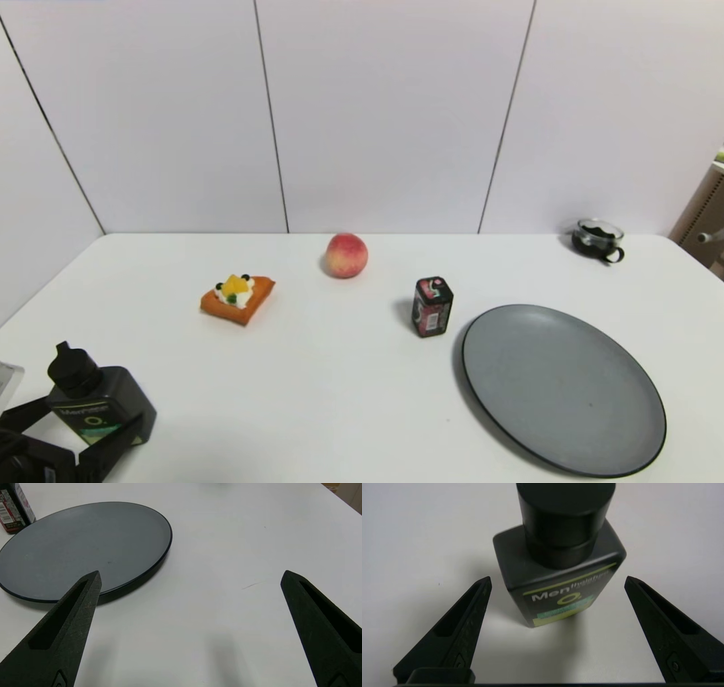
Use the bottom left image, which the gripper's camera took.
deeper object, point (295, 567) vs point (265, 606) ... point (295, 567)
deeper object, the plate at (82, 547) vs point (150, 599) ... the plate at (82, 547)
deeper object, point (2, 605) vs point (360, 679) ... point (2, 605)
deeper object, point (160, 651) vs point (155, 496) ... point (155, 496)
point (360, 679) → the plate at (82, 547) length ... 0.336 metres
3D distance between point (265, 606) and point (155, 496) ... 0.325 metres
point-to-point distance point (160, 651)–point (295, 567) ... 0.202 metres
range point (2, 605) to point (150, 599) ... 0.176 metres
